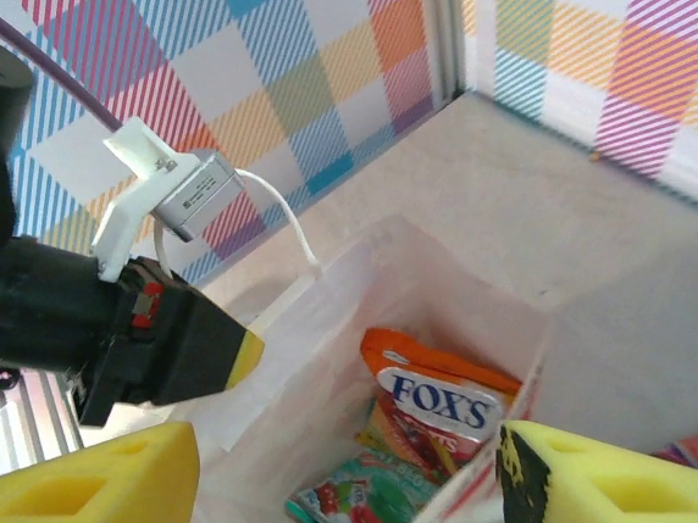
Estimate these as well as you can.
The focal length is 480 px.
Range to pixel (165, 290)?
Around 209 millimeters.
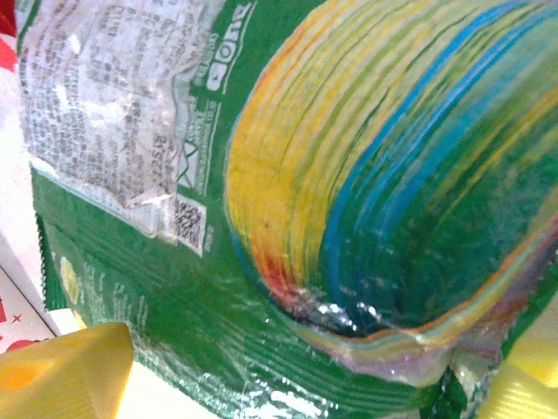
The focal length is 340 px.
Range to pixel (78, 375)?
Around 71 millimeters.
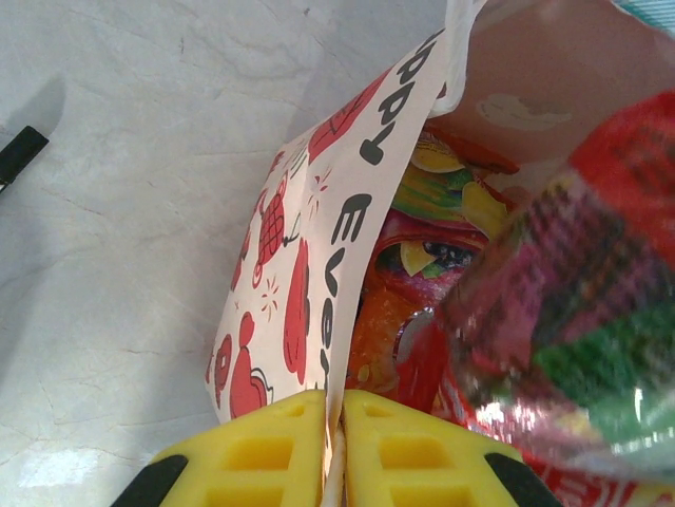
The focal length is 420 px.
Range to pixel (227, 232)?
Around 327 millimeters.
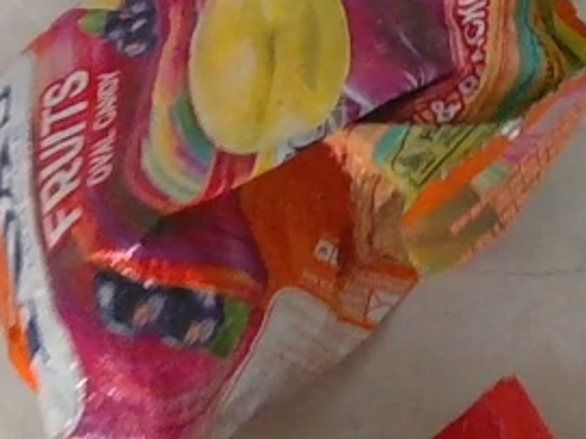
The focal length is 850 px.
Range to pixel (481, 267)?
Around 186 millimeters.
